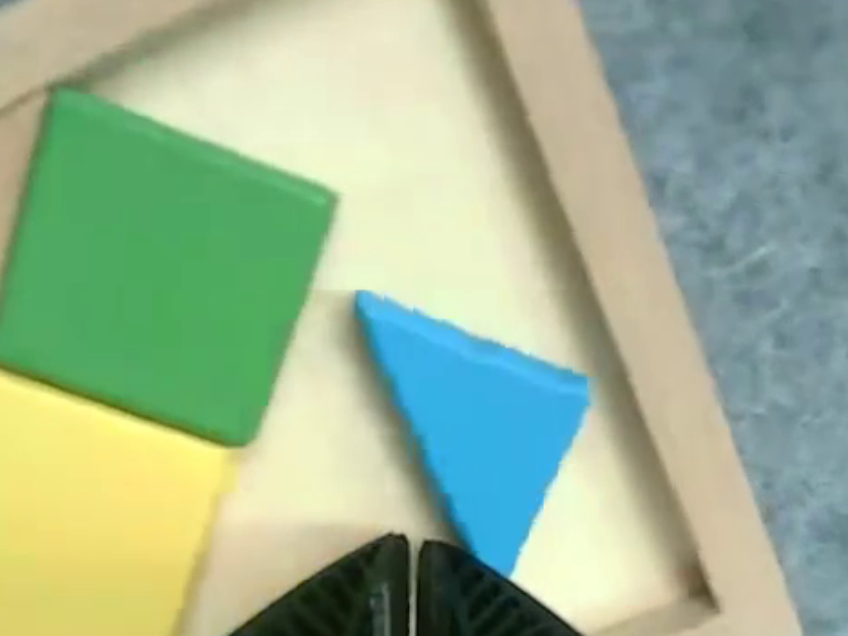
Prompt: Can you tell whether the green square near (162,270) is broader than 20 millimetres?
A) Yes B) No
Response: A)

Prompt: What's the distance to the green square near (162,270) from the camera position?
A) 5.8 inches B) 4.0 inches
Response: B)

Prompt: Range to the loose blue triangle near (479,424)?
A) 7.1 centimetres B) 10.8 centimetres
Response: B)

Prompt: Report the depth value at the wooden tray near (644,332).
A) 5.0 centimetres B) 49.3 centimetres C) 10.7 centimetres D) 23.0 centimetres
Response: C)

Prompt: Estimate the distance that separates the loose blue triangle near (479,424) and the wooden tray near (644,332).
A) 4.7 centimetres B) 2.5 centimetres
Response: B)

